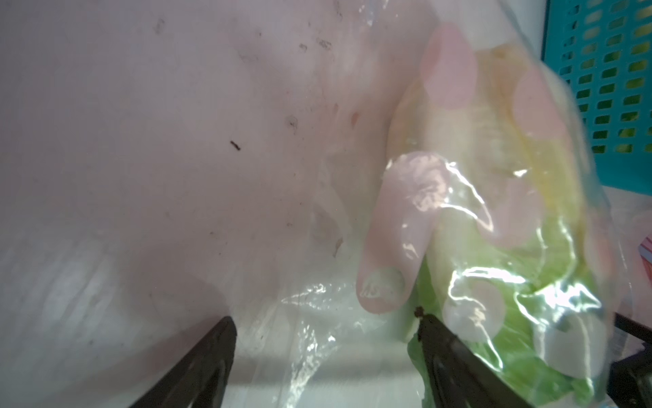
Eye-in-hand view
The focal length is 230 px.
Operator: how far till the fingertips are even with the teal basket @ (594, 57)
Robot: about 0.145 meters
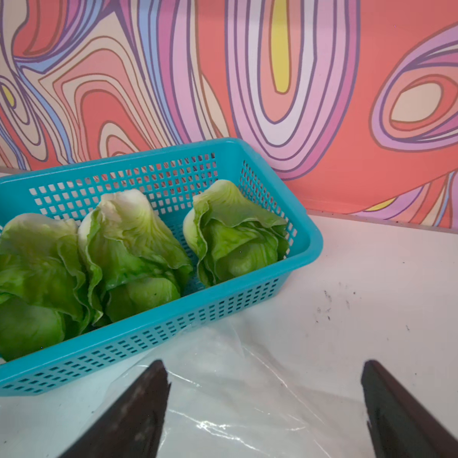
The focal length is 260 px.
Operator: how far till the fingertips are even with the blue basket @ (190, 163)
Robot: about 0.348 meters
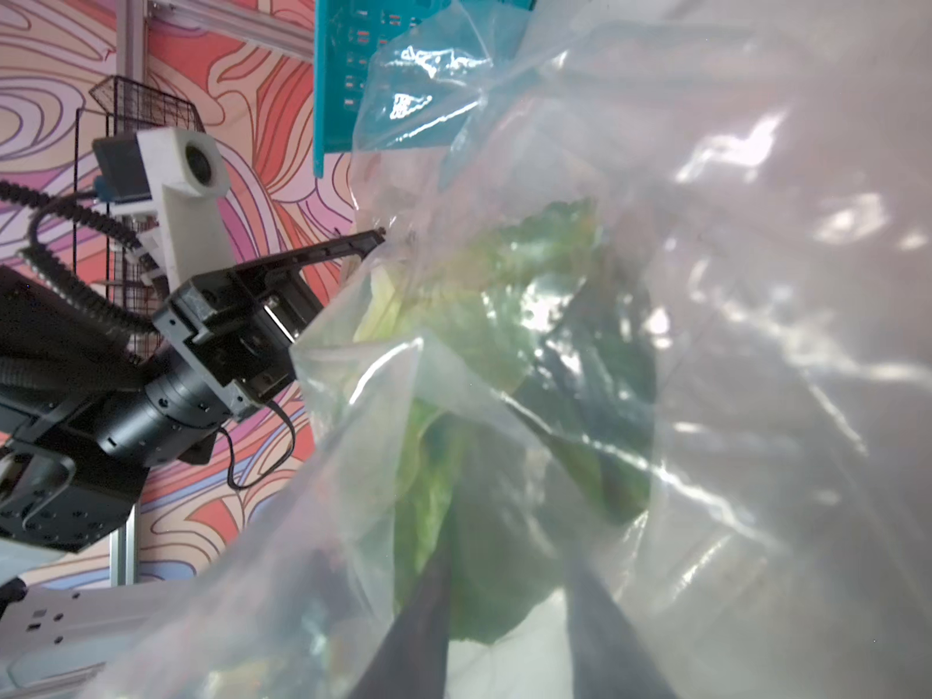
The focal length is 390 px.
Operator: how far till the fingertips are even with the teal basket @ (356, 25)
Robot: about 0.159 meters
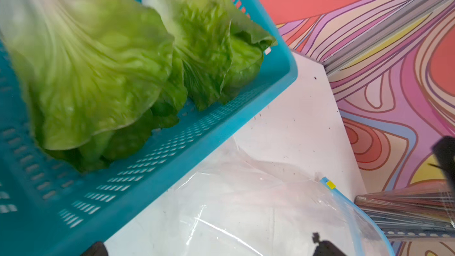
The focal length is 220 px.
Operator: how far till the fingertips are even with the teal basket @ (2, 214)
Robot: about 0.041 meters
